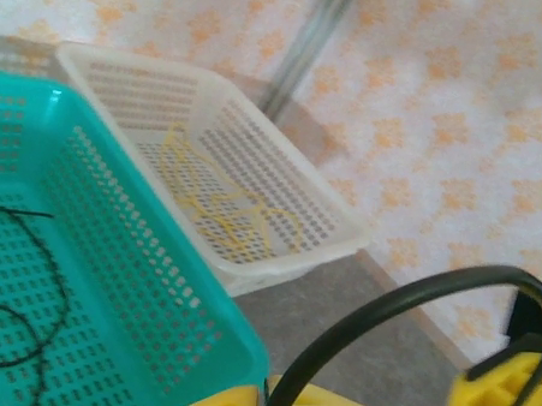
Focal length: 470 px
[request] whether the point at [394, 215] is farther from the viewer than the point at [25, 273]
[reply] yes
[request] Let me know the depth of the point at [83, 70].
[reply] The camera is 54.4 cm from the point at [83, 70].
[request] whats closer to the camera the point at [220, 332] or the point at [504, 197]
[reply] The point at [220, 332] is the nearer one.
[request] At what distance from the camera does the point at [23, 321] appear?
[reply] Estimated at 35.3 cm.
[request] The point at [394, 215] is how far from the point at [504, 197]?
[reply] Somewhere around 16.0 cm.
[request] What's the camera depth reading for the point at [111, 269]?
[reply] 40.7 cm.
